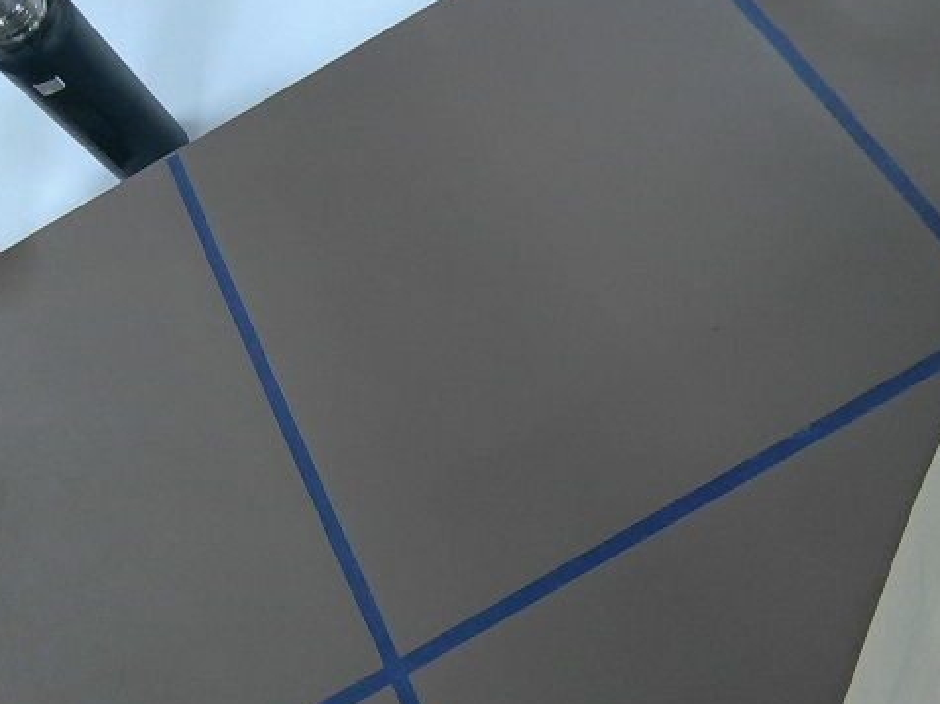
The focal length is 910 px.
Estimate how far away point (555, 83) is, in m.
0.631
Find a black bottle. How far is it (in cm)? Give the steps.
Position in the image: (36, 36)
Endpoints: (31, 97), (97, 31)
Span in pixels = √((97 − 31)² + (97 − 31)²) = 93 px
True span ≈ 6.5 cm
Depth = focal length × true span / span in pixels = 910 × 6.5 / 93 = 63.6 cm
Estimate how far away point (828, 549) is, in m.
0.492
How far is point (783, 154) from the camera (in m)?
0.577
